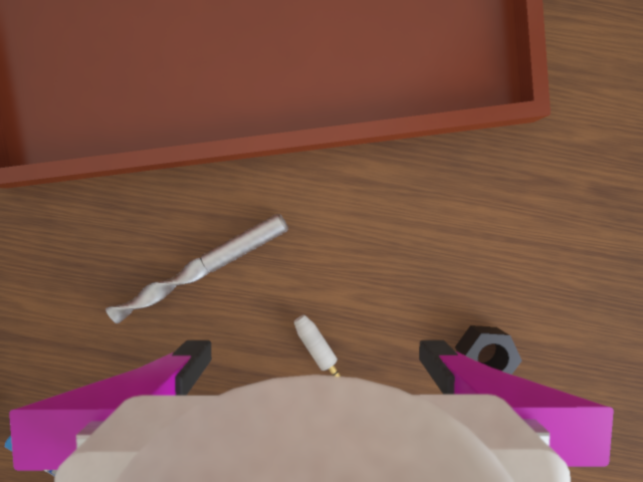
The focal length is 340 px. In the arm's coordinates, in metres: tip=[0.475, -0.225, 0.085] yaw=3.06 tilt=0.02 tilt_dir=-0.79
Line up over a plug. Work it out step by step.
Plug: pixel (315, 344)
Where the gripper would land: (317, 313)
Error right in the picture: about -0.001 m
Error up in the picture: about -0.014 m
Picture right, in the arm's axes = (cos(yaw), sin(yaw)) = (cos(3.06), sin(3.06)) = (-0.997, 0.082)
Picture up, in the arm's axes = (-sin(yaw), cos(yaw)) = (-0.082, -0.997)
Move = error right * picture right + error up * picture up = -0.001 * (-0.997, 0.082) + (-0.014) * (-0.082, -0.997) = (0.002, 0.014) m
Goal = tip + move = (0.475, -0.225) + (0.002, 0.014) = (0.477, -0.211) m
Distance to move = sqrt(0.002^2 + 0.014^2) = 0.014 m
Lined up before moving (within 0.02 m)? 0.014 < 0.02, so yes
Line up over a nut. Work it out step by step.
Nut: pixel (486, 335)
Where the gripper would land: (317, 313)
Error right in the picture: about 0.087 m
Error up in the picture: about -0.008 m
Picture right, in the arm's axes = (cos(yaw), sin(yaw)) = (cos(3.06), sin(3.06)) = (-0.997, 0.082)
Picture up, in the arm's axes = (-sin(yaw), cos(yaw)) = (-0.082, -0.997)
Move = error right * picture right + error up * picture up = 0.087 * (-0.997, 0.082) + (-0.008) * (-0.082, -0.997) = (-0.086, 0.015) m
Goal = tip + move = (0.475, -0.225) + (-0.086, 0.015) = (0.389, -0.210) m
Distance to move = sqrt((-0.086)^2 + 0.015^2) = 0.087 m
Lined up before moving (within 0.02 m)? 0.087 >= 0.02, so no
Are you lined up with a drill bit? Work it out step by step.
Drill bit: pixel (204, 265)
Where the gripper would land: (317, 313)
Error right in the picture: about -0.058 m
Error up in the picture: about 0.027 m
Picture right, in the arm's axes = (cos(yaw), sin(yaw)) = (cos(3.06), sin(3.06)) = (-0.997, 0.082)
Picture up, in the arm's axes = (-sin(yaw), cos(yaw)) = (-0.082, -0.997)
Move = error right * picture right + error up * picture up = -0.058 * (-0.997, 0.082) + 0.027 * (-0.082, -0.997) = (0.056, -0.032) m
Goal = tip + move = (0.475, -0.225) + (0.056, -0.032) = (0.531, -0.257) m
Distance to move = sqrt(0.056^2 + (-0.032)^2) = 0.064 m
Lined up (within 0.02 m)? 0.064 >= 0.02, so no
